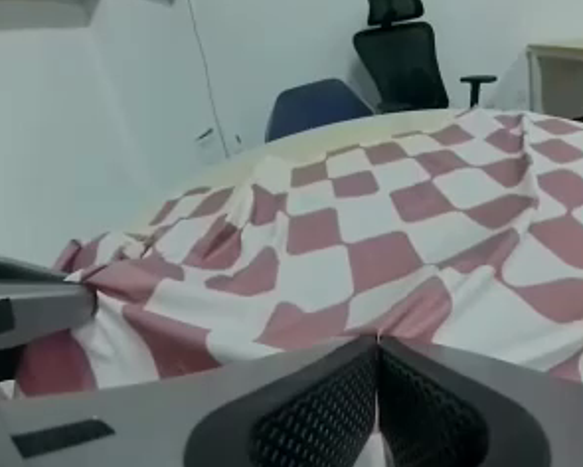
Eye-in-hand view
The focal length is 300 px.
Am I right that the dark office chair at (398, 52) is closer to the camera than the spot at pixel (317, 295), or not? no
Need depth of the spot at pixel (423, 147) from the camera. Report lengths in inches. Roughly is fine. 17 inches
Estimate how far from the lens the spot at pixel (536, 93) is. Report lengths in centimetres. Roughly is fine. 143 centimetres
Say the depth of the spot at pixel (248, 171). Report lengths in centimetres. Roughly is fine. 62 centimetres
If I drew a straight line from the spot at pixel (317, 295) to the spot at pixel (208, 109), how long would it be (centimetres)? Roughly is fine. 160 centimetres
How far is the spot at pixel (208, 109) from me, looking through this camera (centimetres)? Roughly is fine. 160 centimetres
